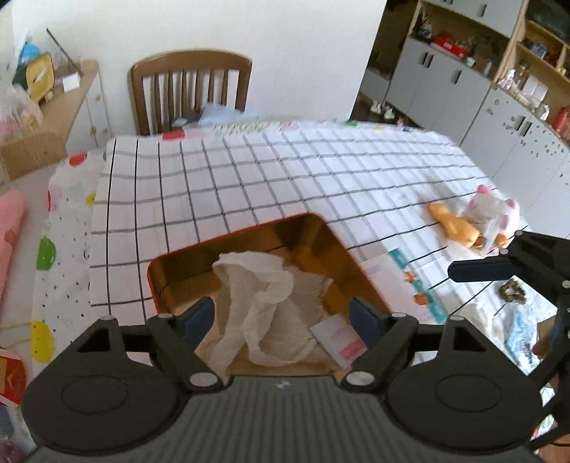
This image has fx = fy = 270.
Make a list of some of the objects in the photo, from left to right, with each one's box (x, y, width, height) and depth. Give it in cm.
- white cabinet: [66, 73, 44, 83]; 55.6 cm
- wooden chair: [130, 50, 122, 85]; 78.0 cm
- brown box: [147, 213, 242, 106]; 25.7 cm
- crumpled white tissue: [208, 252, 124, 122]; 20.1 cm
- white cabinet: [360, 68, 29, 34]; 253.2 cm
- white cabinet: [386, 38, 47, 75]; 203.4 cm
- white cabinet: [406, 49, 49, 80]; 196.8 cm
- orange plush toy: [427, 203, 53, 45]; 36.2 cm
- white cabinet: [431, 61, 59, 83]; 161.0 cm
- red box: [434, 34, 34, 25]; 160.9 cm
- white pink plush toy: [462, 185, 58, 63]; 38.1 cm

